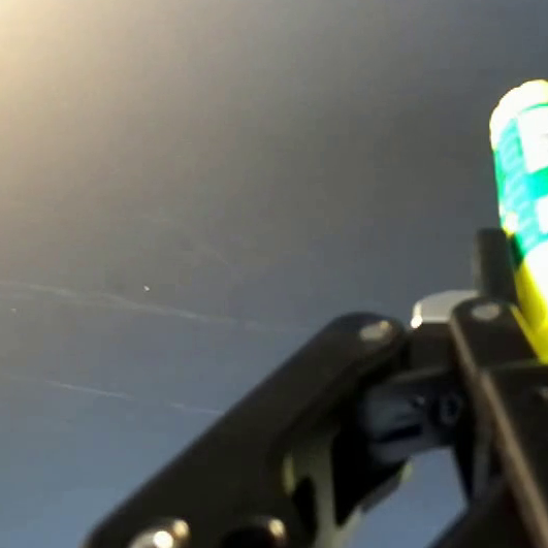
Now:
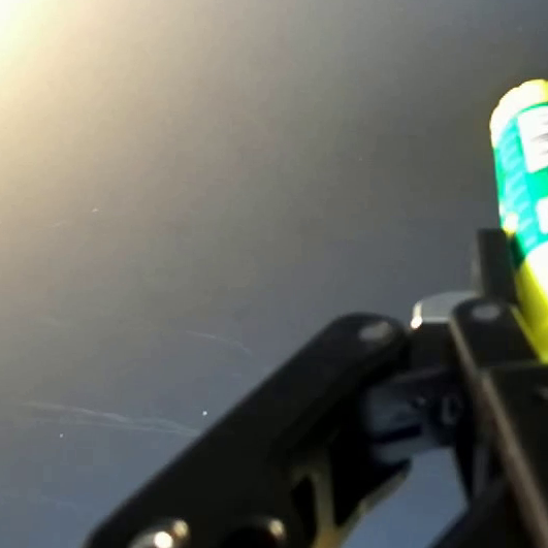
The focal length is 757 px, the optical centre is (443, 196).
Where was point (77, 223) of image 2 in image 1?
[51, 119]
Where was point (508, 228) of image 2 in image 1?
moved
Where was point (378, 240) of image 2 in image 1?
[306, 141]
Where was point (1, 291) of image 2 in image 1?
out of view
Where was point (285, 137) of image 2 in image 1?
[235, 52]
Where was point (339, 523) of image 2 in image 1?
on the gripper
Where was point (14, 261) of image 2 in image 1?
out of view
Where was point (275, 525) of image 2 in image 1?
on the gripper
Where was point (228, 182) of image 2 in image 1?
[185, 87]
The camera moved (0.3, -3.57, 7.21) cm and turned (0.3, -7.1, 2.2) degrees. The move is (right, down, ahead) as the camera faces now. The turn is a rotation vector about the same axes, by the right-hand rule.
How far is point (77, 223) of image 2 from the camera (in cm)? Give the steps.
Match in image 1: (51, 119)
Lens distortion: small
Corrected for the turn = (51, 119) rotated by (-0.3, 7.1, -2.2) degrees = (161, 140)
Shift in x = 161 - 77 = 84 px
Pixels from centre = 161 - 443 = -282 px
Depth = (focal length * move right - pixels from centre * move ahead) / shift = (757 * 0.3 - (-282) * 7.21) / 84 = (227.1 - (-2033.22)) / 84 = 2260.32 / 84 = 26.9 cm
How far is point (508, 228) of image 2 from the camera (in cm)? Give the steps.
Match in image 1: it moved, so can't triangulate
Depth by eye ~ 17.1 cm
